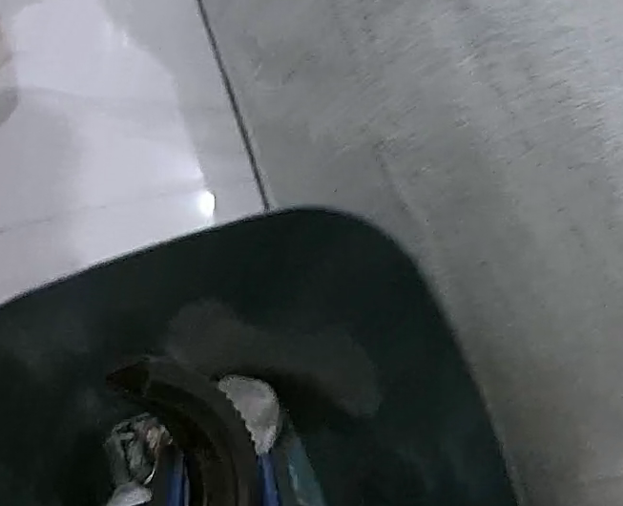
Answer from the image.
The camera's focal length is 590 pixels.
1. How far from the camera would you say point (125, 68) is? (Unit: m)
About 0.630 meters
2. Is it point (316, 178) or point (466, 21) that's closer to the camera?
Point (466, 21)
3. distance from camera to point (212, 249)? (Unit: m)
About 0.253 meters
4. For point (292, 2) and point (258, 395), whose distance to the camera is larger?
Point (258, 395)
5. Give me the depth of point (298, 30). (Unit: m)
About 0.354 meters
